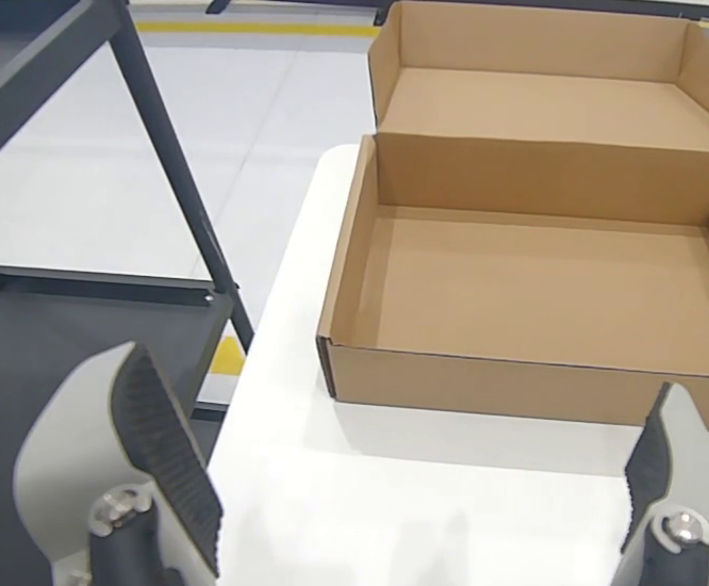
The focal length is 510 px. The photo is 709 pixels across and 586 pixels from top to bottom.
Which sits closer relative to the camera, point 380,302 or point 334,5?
point 380,302

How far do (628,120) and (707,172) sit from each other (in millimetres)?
96

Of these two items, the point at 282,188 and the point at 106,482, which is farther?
the point at 282,188

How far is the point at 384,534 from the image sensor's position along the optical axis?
0.278 meters

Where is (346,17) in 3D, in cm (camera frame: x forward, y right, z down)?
(207.1, -2.9, -104.4)

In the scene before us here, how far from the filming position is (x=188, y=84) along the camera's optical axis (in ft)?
5.902

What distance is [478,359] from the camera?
0.280m

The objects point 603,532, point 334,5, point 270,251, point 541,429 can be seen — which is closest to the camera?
point 603,532

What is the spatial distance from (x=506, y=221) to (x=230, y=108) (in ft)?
4.753

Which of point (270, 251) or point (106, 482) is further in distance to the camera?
point (270, 251)

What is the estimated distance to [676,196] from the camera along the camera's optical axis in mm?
421

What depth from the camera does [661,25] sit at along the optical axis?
21.54 inches

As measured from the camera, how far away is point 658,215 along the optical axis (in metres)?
0.433

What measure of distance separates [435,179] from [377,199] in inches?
2.08

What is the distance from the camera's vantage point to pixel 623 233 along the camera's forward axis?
43.3cm

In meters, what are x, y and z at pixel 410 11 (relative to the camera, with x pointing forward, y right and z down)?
(0.566, 0.059, -0.293)

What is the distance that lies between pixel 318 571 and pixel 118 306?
21.20 inches

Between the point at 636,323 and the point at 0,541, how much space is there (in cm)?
62.6

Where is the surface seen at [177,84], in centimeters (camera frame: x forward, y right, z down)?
(180.1, -58.9, -68.8)

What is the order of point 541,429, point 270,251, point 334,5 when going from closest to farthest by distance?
1. point 541,429
2. point 270,251
3. point 334,5

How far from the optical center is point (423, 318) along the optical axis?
381mm

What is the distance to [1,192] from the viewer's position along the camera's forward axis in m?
1.498

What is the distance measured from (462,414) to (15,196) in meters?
1.581
